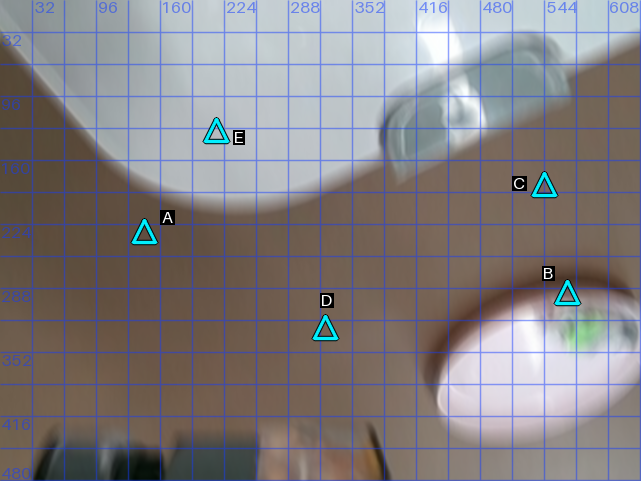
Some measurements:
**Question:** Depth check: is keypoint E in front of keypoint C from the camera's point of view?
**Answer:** Yes.

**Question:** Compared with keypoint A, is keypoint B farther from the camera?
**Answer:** Yes.

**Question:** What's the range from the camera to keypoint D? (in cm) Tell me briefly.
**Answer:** Close to 56.2 cm.

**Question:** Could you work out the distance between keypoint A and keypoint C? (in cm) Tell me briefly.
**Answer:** Roughly 26.6 cm in a straight line.

